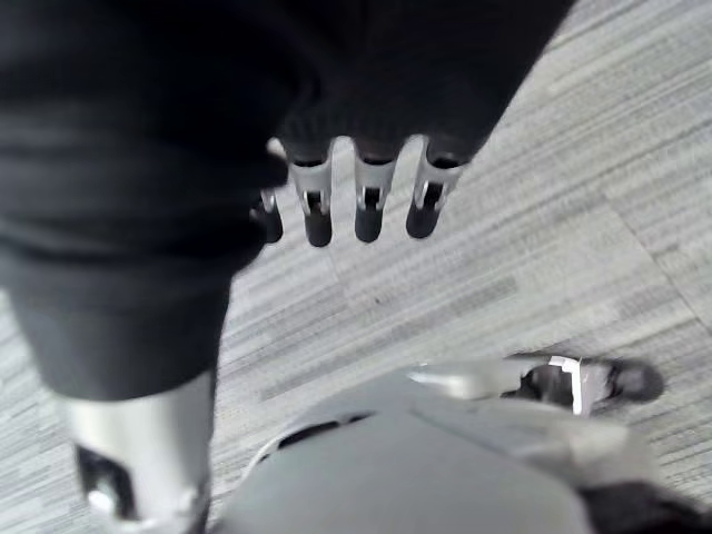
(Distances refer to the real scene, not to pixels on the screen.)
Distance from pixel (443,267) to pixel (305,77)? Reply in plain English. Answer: From pixel (305,77) to pixel (443,267) it is 55 cm.
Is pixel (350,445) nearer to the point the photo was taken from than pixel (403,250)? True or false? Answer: true
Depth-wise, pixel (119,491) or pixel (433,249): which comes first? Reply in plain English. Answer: Comparing pixel (119,491) with pixel (433,249), the nearer to the camera is pixel (119,491).
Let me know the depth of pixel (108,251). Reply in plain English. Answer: The z-distance from the camera to pixel (108,251) is 5 cm.
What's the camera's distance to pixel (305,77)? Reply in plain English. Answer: From the viewpoint of this photo, pixel (305,77) is 6 cm away.
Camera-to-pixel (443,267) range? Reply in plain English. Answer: The camera is separated from pixel (443,267) by 58 cm.
